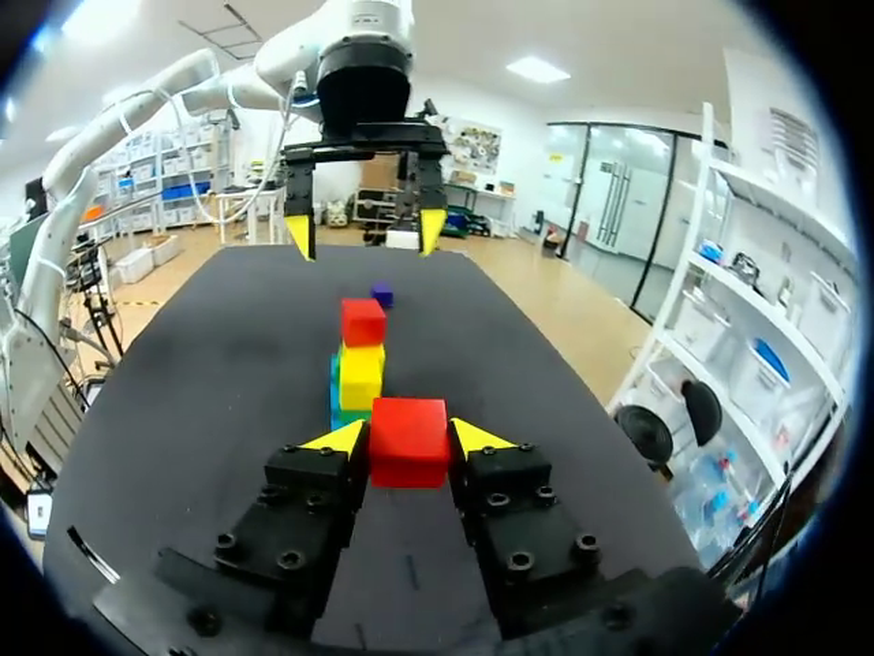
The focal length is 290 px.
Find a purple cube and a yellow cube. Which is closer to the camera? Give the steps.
Purple cube: pixel (384, 293), depth ≈ 45.9 cm
Yellow cube: pixel (362, 365), depth ≈ 21.3 cm
Depths: 21.3 < 45.9
Closer: yellow cube
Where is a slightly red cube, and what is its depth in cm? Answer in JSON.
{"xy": [407, 427], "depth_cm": 10.5}
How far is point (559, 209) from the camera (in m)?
4.089
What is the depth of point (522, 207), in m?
4.574
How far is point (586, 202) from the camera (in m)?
3.505
